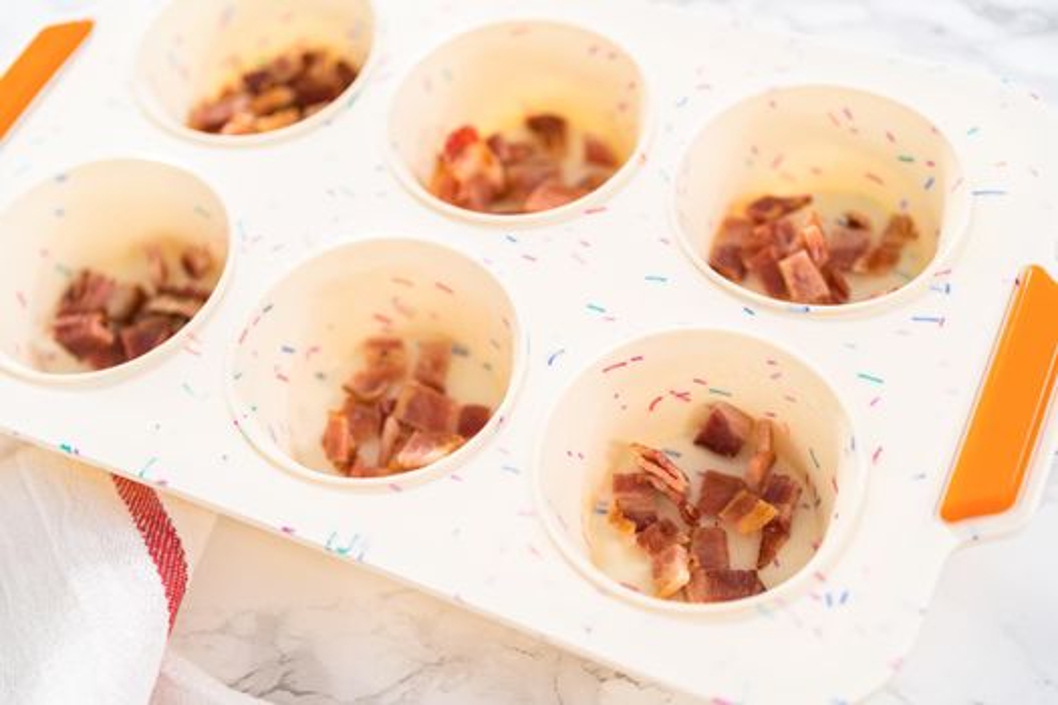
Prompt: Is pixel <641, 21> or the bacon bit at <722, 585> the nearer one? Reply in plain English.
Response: Between pixel <641, 21> and the bacon bit at <722, 585>, the one that comes first in depth is the bacon bit at <722, 585>.

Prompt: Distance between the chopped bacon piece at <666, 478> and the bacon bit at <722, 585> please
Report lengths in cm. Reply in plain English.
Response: The real-world distance between the chopped bacon piece at <666, 478> and the bacon bit at <722, 585> is approximately 3.3cm.

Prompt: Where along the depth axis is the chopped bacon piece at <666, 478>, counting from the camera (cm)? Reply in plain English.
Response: The depth of the chopped bacon piece at <666, 478> is 48.0cm.

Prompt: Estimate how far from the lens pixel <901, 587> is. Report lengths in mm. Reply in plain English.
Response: Relative to the camera, pixel <901, 587> sits at a depth of 429mm.

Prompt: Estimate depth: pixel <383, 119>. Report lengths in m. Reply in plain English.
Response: The camera sees pixel <383, 119> at a depth of 0.521m.

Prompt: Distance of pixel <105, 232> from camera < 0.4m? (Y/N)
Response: N

